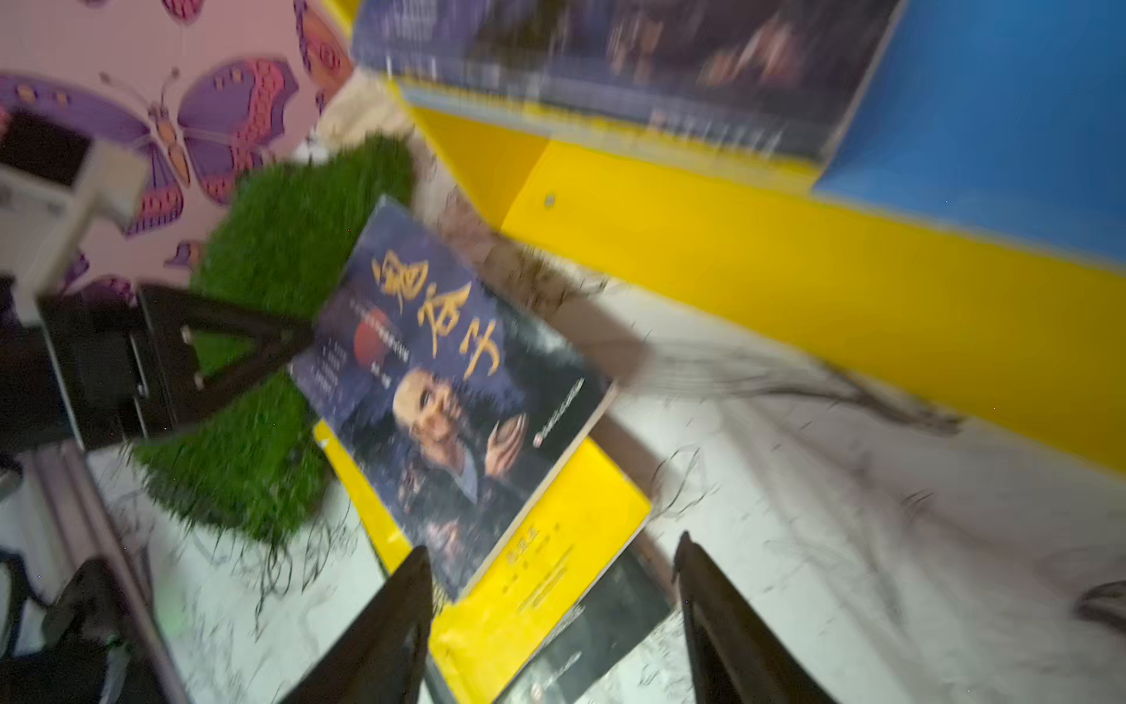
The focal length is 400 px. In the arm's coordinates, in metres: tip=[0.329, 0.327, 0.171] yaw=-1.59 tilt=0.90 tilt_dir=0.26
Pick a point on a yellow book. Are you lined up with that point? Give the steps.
Yellow book: pixel (588, 517)
Going straight down, the gripper lands at: (629, 539)
Offset right in the image ≈ -0.021 m
Offset up in the image ≈ 0.011 m
Image right, in the arm's axes = (cos(yaw), sin(yaw)) = (cos(-1.59), sin(-1.59)) = (-0.019, -1.000)
Image up, in the arm's axes = (-sin(yaw), cos(yaw)) = (1.000, -0.019)
Move = offset right · image right + offset up · image up = -0.021 · (-0.019, -1.000) + 0.011 · (1.000, -0.019) = (0.011, 0.021) m
Target = tip + move = (0.329, 0.327) + (0.011, 0.021) = (0.340, 0.348) m
Distance to move = √(0.011² + 0.021²) = 0.024 m
Lined up (within 0.02 m)? 0.024 ≥ 0.02, so no
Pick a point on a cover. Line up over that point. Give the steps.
Cover: pixel (459, 399)
Going straight down, the gripper lands at: (629, 539)
Offset right in the image ≈ -0.097 m
Offset up in the image ≈ 0.075 m
Image right, in the arm's axes = (cos(yaw), sin(yaw)) = (cos(-1.59), sin(-1.59)) = (-0.019, -1.000)
Image up, in the arm's axes = (-sin(yaw), cos(yaw)) = (1.000, -0.019)
Move = offset right · image right + offset up · image up = -0.097 · (-0.019, -1.000) + 0.075 · (1.000, -0.019) = (0.077, 0.096) m
Target = tip + move = (0.329, 0.327) + (0.077, 0.096) = (0.406, 0.423) m
Distance to move = √(0.077² + 0.096²) = 0.123 m
Lined up before the move (within 0.02 m)? 0.123 ≥ 0.02, so no
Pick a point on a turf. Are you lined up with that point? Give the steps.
Turf: pixel (240, 475)
Going straight down, the gripper lands at: (629, 539)
Offset right in the image ≈ -0.309 m
Offset up in the image ≈ 0.041 m
Image right, in the arm's axes = (cos(yaw), sin(yaw)) = (cos(-1.59), sin(-1.59)) = (-0.019, -1.000)
Image up, in the arm's axes = (-sin(yaw), cos(yaw)) = (1.000, -0.019)
Move = offset right · image right + offset up · image up = -0.309 · (-0.019, -1.000) + 0.041 · (1.000, -0.019) = (0.047, 0.308) m
Target = tip + move = (0.329, 0.327) + (0.047, 0.308) = (0.376, 0.635) m
Distance to move = √(0.047² + 0.308²) = 0.312 m
Lined up (within 0.02 m)? 0.312 ≥ 0.02, so no
